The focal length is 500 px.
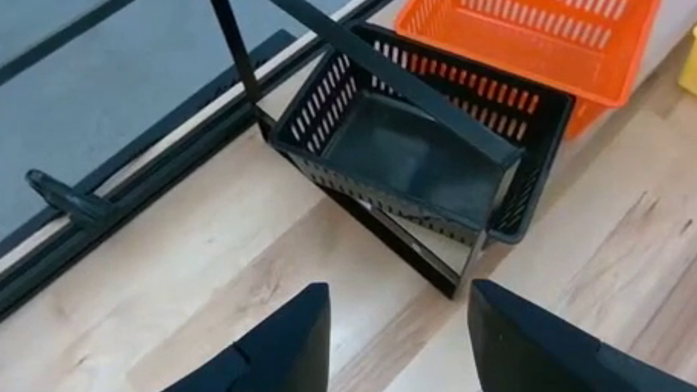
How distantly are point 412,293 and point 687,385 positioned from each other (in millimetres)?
289

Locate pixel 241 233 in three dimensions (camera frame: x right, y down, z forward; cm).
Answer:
(-8.1, 2.9, 37.6)

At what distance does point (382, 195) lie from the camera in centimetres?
29.3

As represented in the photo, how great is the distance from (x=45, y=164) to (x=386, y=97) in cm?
142.5

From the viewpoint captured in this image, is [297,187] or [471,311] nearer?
[471,311]

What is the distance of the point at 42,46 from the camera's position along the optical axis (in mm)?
1700

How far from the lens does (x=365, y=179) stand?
0.29 m

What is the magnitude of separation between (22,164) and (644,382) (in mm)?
1729

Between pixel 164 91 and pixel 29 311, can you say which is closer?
pixel 29 311

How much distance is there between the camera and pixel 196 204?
1.276 feet

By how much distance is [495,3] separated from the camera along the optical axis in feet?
1.31

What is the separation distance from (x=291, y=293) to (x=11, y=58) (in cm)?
179.7

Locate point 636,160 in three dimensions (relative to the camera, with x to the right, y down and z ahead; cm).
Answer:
(23.0, -2.8, 39.2)

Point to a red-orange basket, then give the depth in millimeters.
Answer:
(530, 22), 397 millimeters

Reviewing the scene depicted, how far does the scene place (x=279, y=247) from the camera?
369 mm

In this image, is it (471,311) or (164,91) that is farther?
(164,91)

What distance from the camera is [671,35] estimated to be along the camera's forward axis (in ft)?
1.33

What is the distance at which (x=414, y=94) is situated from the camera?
0.20 meters

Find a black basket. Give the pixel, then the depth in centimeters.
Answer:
(417,152), 35.2 centimeters

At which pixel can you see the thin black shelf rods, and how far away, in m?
(330, 31), 0.221 m
